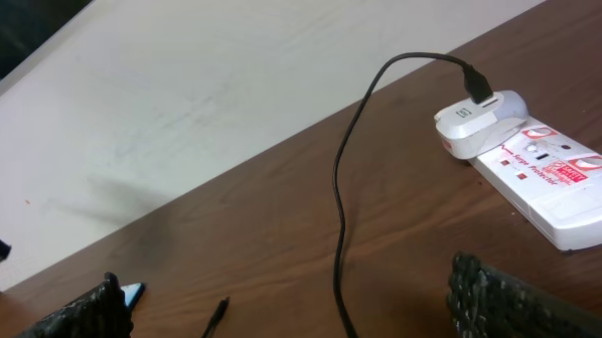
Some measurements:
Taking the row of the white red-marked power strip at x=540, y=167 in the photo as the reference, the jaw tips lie below it.
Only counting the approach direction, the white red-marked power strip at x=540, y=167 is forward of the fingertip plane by 6 in.
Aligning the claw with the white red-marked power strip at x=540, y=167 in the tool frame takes 8 in to the right and 1 in down.
